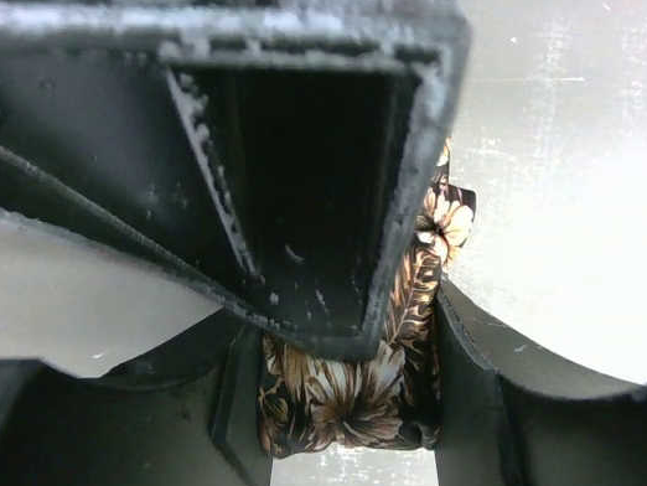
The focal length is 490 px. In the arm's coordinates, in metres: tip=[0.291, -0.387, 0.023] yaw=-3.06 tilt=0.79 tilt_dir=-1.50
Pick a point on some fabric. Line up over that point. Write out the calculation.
Fabric: at (378, 402)
Spot straight below the gripper: (354, 278)
Offset right in the picture: about 0.006 m
Offset up in the picture: about -0.023 m
Picture right, in the arm's axes = (cos(yaw), sin(yaw)) = (cos(-3.06), sin(-3.06)) = (-0.997, -0.082)
Picture up, in the arm's axes = (-sin(yaw), cos(yaw)) = (0.082, -0.997)
Move = offset right * picture right + offset up * picture up = 0.006 * (-0.997, -0.082) + (-0.023) * (0.082, -0.997) = (-0.008, 0.022) m
New position = tip + move = (0.291, -0.387) + (-0.008, 0.022) = (0.283, -0.365) m
Length of the move = sqrt((-0.008)^2 + 0.022^2) = 0.023 m
Lined up before moving (within 0.02 m)? 0.023 >= 0.02, so no
